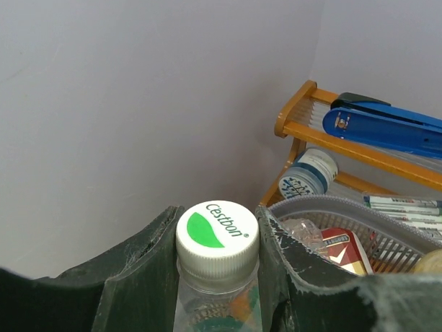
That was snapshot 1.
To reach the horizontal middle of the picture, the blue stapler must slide left.
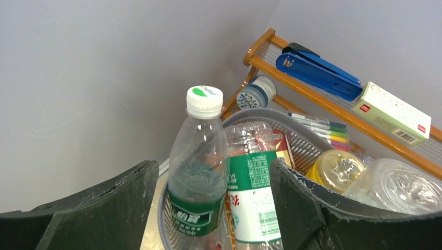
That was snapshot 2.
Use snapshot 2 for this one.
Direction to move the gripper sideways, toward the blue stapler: right.
